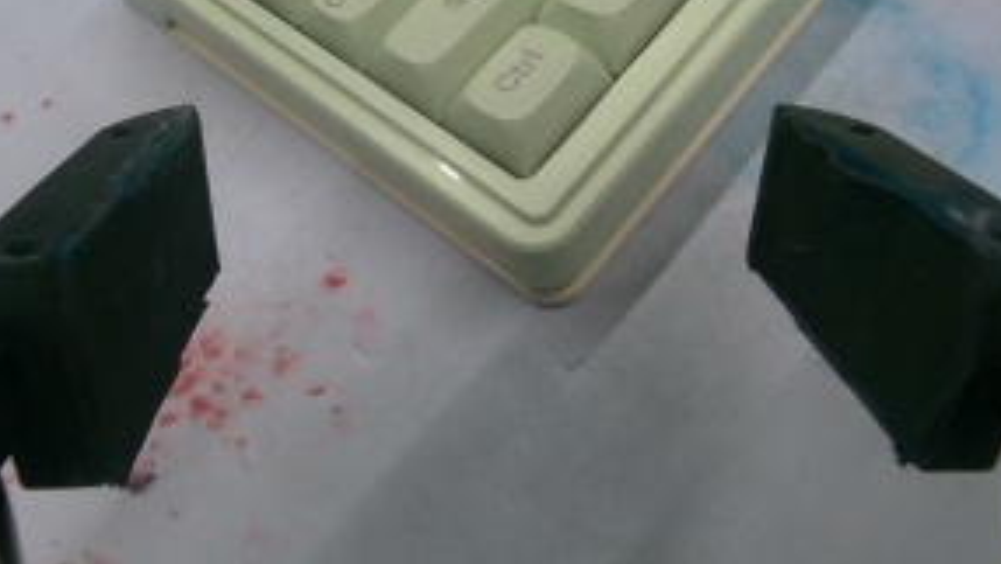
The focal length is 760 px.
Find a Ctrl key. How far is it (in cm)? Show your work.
Position in the image: (523, 103)
Opposite edges: (483, 148), (575, 42)
Apparent size = √((575 - 483)² + (148 - 42)²) = 140 px
Real size ≈ 2.2 cm
Depth = focal length × real size / apparent size = 760 × 2.2 / 140 = 11.9 cm
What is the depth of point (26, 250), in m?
0.071
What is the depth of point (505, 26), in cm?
12.7
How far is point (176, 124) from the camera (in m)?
0.097
